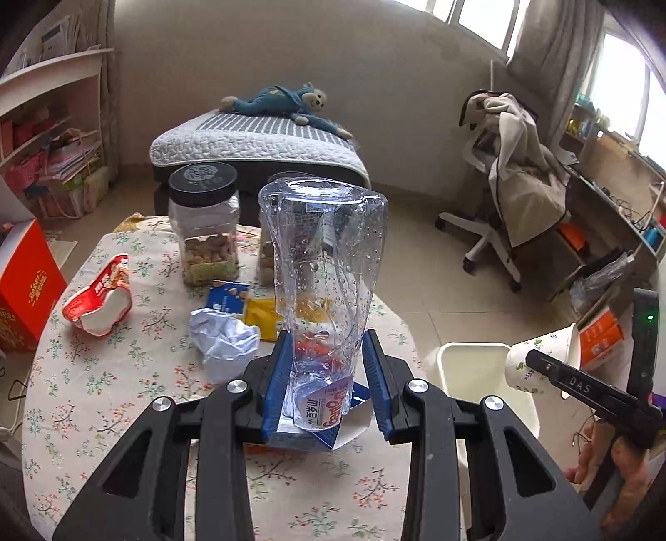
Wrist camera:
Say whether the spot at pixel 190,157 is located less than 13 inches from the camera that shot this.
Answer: No.
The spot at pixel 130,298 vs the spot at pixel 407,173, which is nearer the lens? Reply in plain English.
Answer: Looking at the spot at pixel 130,298 and the spot at pixel 407,173, what sits nearer the lens is the spot at pixel 130,298.
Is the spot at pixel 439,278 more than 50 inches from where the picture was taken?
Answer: No.
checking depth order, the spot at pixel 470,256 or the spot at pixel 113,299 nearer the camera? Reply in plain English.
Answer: For the spot at pixel 470,256 versus the spot at pixel 113,299, closer to the camera is the spot at pixel 113,299.
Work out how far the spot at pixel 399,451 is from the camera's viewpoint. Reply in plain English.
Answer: The z-distance from the camera to the spot at pixel 399,451 is 9.9 inches.
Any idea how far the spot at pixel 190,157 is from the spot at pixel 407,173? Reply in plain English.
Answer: The Euclidean distance from the spot at pixel 190,157 to the spot at pixel 407,173 measures 42.5 inches.
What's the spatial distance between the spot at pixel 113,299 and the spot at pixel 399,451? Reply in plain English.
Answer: In the real scene, the spot at pixel 113,299 and the spot at pixel 399,451 are separated by 16.1 inches, point to point.
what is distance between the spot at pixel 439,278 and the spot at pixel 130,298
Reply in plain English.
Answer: The 3D distance between the spot at pixel 439,278 and the spot at pixel 130,298 comes to 38.7 inches.
